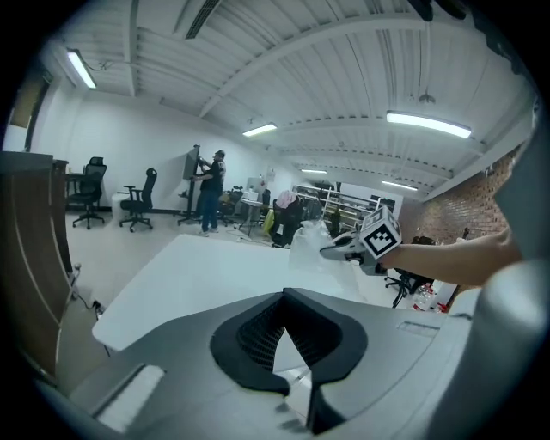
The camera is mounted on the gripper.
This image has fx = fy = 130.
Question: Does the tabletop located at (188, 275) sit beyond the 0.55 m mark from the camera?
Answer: no

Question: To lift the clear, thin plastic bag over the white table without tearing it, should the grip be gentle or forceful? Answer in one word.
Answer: Gentle

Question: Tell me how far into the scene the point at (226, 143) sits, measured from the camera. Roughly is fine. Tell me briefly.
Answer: Maybe 3.3 m.

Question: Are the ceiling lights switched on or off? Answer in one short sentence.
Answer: The ceiling lights are switched on.

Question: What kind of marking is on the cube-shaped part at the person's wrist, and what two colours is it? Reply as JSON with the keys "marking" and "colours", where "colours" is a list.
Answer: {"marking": "square fiducial marker", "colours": ["black", "white"]}

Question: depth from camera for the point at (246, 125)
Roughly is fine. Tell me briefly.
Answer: Estimated at 3.1 m.

